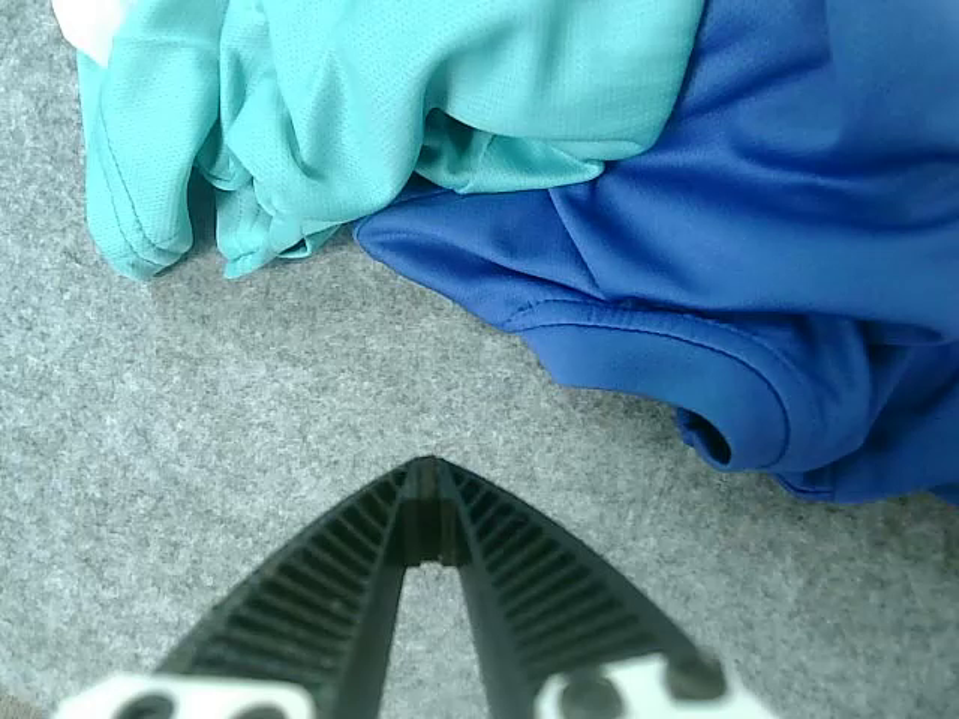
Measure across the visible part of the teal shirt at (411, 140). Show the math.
True size ≈ 16.6 cm
Edge pixels: (84, 140), (655, 140)
Apparent size = 655 - 84 = 571 px
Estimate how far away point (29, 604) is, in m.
0.250
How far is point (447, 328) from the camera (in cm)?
22.0
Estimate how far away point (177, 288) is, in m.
0.238
